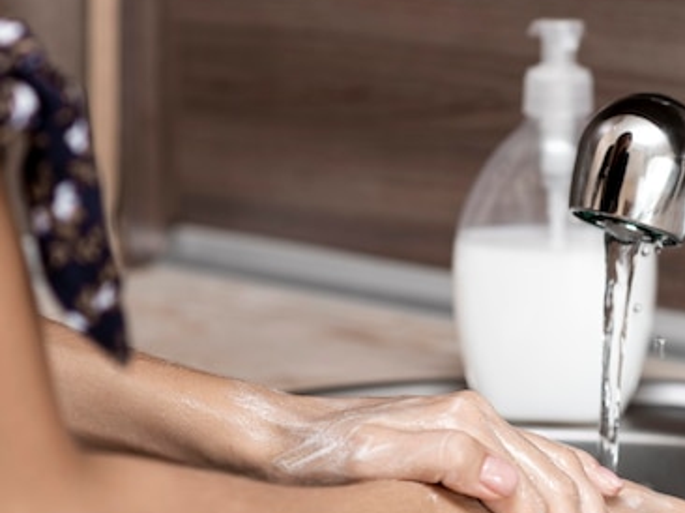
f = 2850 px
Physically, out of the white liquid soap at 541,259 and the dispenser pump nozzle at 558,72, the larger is the white liquid soap.
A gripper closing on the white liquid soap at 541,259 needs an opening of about 9cm.
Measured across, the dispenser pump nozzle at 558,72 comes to 3cm.
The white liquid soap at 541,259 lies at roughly 131cm from the camera.
